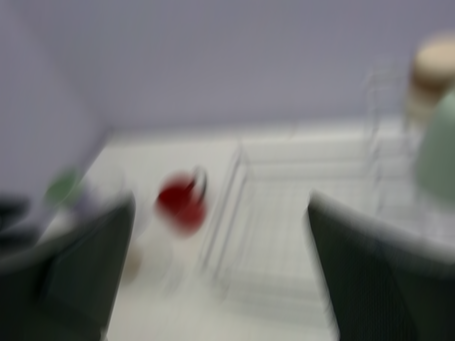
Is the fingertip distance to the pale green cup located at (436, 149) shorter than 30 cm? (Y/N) Y
